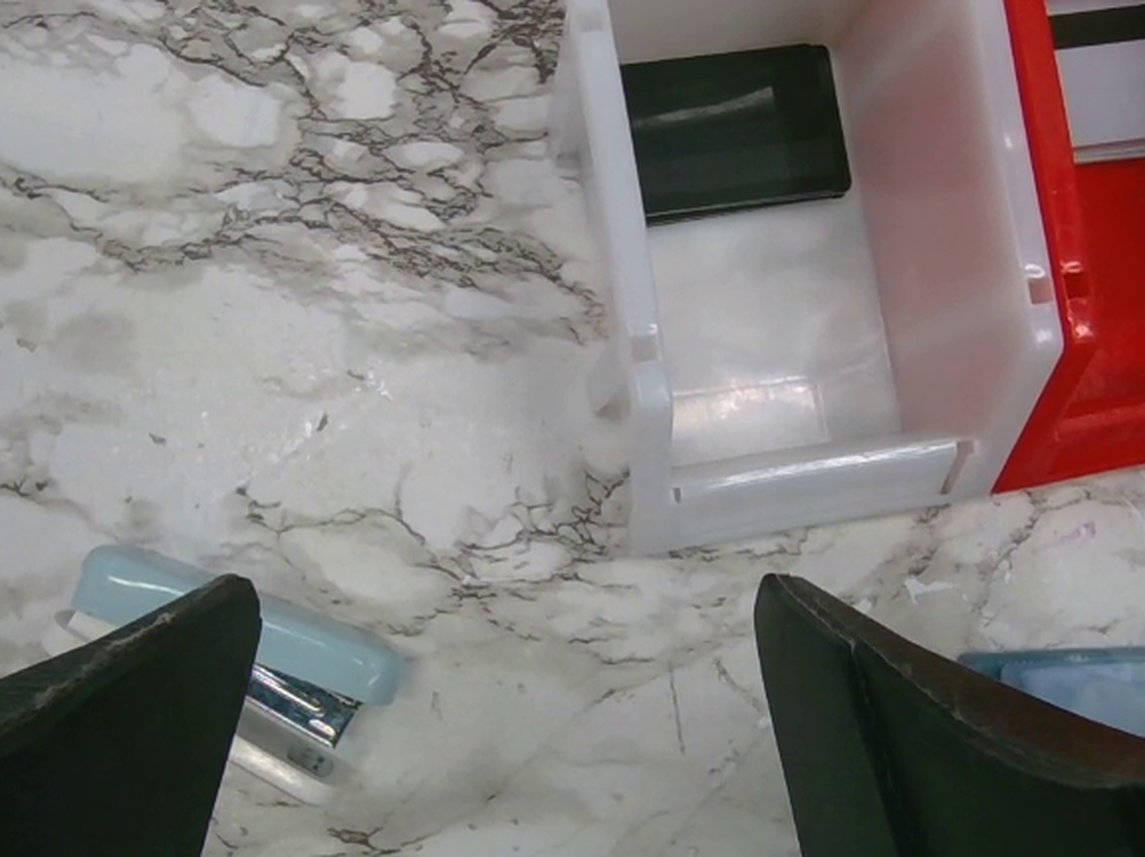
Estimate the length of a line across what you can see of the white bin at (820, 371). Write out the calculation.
Actual size ≈ 12.1 cm
Edges: (604, 277), (1039, 210)
Apparent size = √((1039 - 604)² + (277 - 210)²) = 440 px
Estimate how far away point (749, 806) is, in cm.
30.1
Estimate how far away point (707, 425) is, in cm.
30.2
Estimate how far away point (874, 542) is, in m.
0.31
